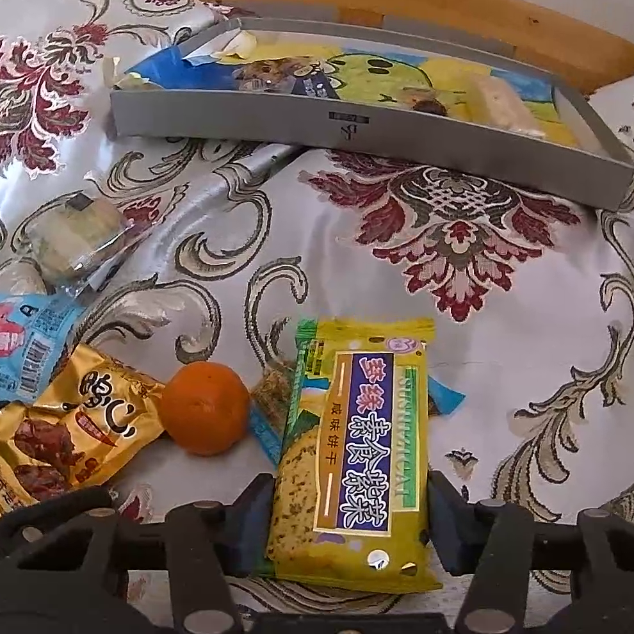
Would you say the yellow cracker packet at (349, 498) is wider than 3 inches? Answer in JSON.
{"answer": false}
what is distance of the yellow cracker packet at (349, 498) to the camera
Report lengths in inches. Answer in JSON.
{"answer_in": 5.3}
